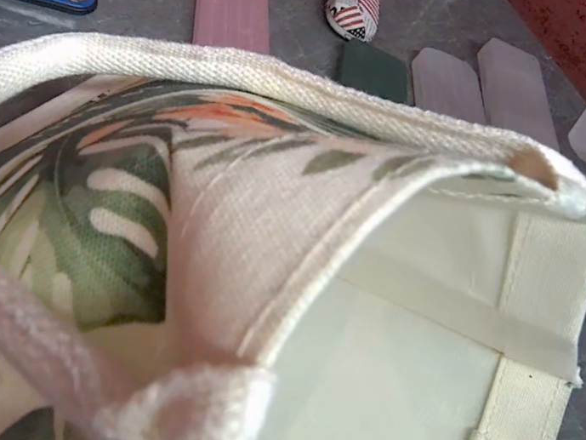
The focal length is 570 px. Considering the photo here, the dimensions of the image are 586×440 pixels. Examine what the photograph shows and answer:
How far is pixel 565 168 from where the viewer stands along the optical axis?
152 millimetres

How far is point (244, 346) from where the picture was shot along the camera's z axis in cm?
7.9

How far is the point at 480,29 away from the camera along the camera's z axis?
804 millimetres

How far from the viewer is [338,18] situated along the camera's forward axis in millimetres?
632

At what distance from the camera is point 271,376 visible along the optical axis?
0.078m

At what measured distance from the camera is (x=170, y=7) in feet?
1.813
